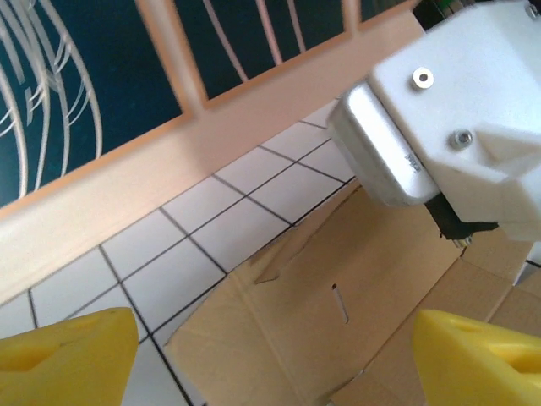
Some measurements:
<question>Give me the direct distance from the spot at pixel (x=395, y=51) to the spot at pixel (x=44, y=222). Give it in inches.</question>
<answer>28.8 inches</answer>
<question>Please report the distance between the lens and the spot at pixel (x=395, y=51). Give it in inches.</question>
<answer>28.5 inches or so.</answer>
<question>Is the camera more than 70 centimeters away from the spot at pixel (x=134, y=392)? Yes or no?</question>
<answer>No</answer>
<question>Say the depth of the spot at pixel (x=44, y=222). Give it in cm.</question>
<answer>Close to 42.3 centimeters.</answer>
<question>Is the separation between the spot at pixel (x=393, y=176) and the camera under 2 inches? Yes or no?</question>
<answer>No</answer>
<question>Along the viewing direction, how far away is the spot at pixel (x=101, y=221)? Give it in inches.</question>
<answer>18.4 inches from the camera.</answer>
